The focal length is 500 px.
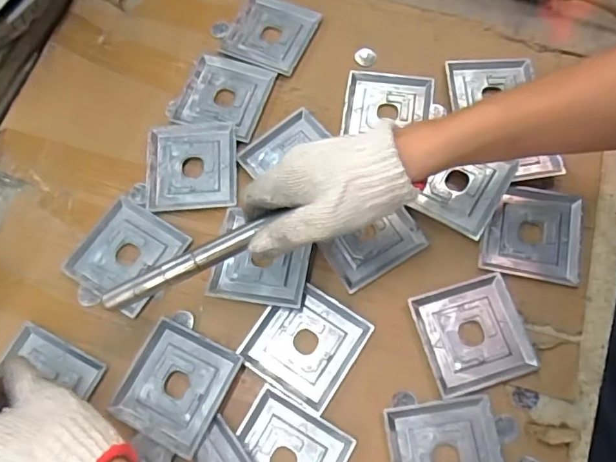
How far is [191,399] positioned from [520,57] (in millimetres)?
469

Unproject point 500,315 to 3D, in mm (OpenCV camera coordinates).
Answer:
(172, 75, 438)

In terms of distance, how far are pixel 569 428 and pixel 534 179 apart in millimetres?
222

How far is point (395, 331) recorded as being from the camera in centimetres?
43.8

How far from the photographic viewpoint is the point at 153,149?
511mm

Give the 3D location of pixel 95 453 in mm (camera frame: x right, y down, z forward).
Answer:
(-137, 143, 327)

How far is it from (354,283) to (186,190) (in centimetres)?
19.0

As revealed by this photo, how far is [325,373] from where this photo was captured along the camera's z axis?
0.43m

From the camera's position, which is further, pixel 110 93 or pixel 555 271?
pixel 110 93

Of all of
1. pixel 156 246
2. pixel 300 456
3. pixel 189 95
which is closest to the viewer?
pixel 300 456

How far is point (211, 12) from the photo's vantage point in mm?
584

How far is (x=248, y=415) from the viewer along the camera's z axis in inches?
16.71

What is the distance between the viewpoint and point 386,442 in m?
0.41

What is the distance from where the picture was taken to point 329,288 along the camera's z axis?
455 mm

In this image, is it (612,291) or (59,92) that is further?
(59,92)

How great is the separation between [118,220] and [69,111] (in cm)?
14.4

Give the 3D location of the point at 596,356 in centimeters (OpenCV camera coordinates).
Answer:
(25.2, 11.0, 42.5)

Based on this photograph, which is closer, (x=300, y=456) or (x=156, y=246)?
(x=300, y=456)

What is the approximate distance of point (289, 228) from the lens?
366mm

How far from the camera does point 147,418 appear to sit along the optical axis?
425 millimetres

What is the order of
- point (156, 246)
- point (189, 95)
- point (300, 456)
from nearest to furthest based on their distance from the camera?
point (300, 456), point (156, 246), point (189, 95)

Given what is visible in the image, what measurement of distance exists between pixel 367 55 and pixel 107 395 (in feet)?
1.38

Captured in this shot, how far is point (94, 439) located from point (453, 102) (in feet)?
1.40
